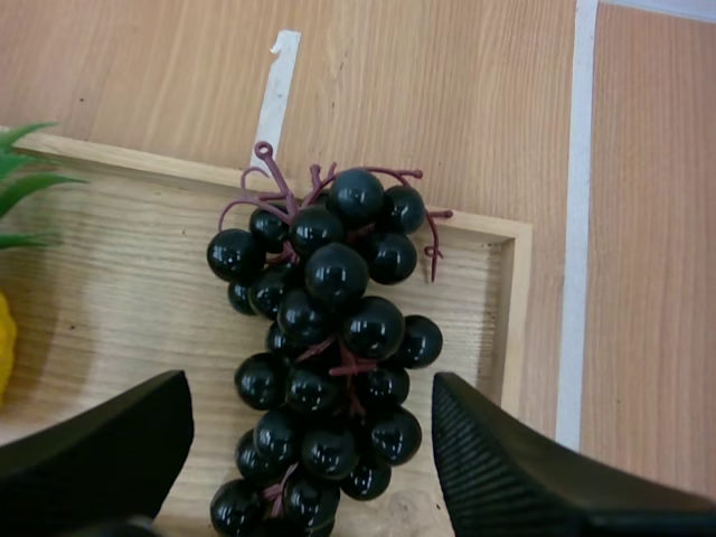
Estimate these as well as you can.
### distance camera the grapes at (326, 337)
Approximately 5.9 in.

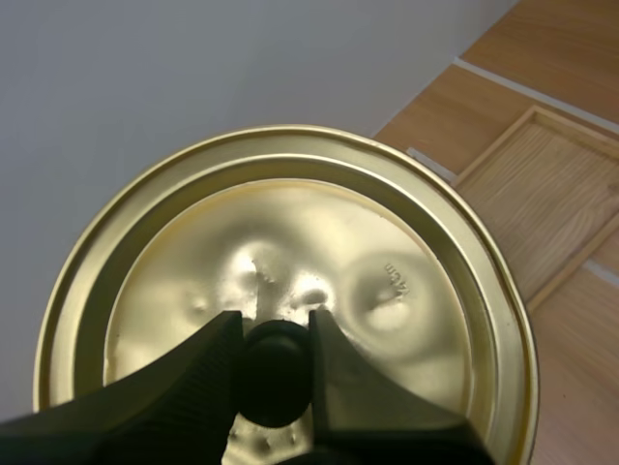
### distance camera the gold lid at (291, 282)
Approximately 5.7 in.

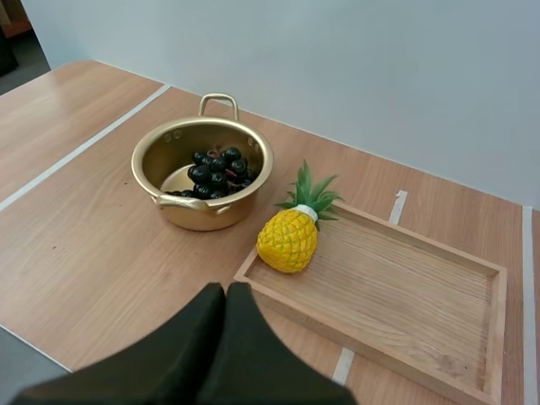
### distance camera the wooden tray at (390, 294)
Approximately 15.6 in.

